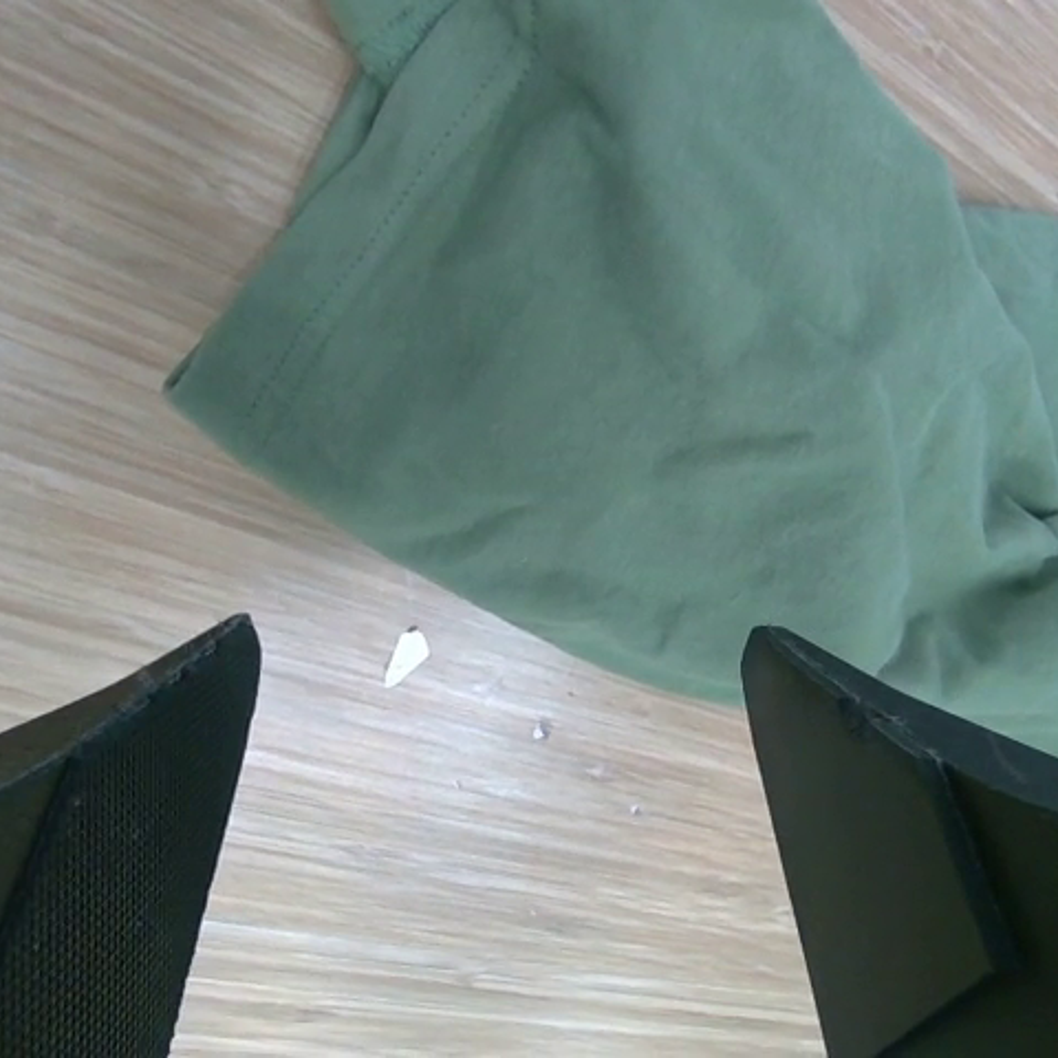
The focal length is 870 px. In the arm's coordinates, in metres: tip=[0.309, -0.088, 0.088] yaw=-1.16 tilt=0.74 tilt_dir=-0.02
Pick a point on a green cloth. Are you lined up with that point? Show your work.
Green cloth: pixel (629, 325)
Spot straight below the gripper: (412, 552)
Error right in the picture ≈ 0.046 m
Error up in the picture ≈ 0.053 m
Picture right, in the arm's axes = (cos(yaw), sin(yaw)) = (cos(-1.16), sin(-1.16)) = (0.399, -0.917)
Picture up, in the arm's axes = (-sin(yaw), cos(yaw)) = (0.917, 0.399)
Move = error right × picture right + error up × picture up = 0.046 × (0.399, -0.917) + 0.053 × (0.917, 0.399) = (0.067, -0.021) m
Goal = tip + move = (0.309, -0.088) + (0.067, -0.021) = (0.376, -0.109) m
Length of the move = √(0.067² + (-0.021)²) = 0.070 m
Lined up (within 0.02 m)? 0.070 ≥ 0.02, so no
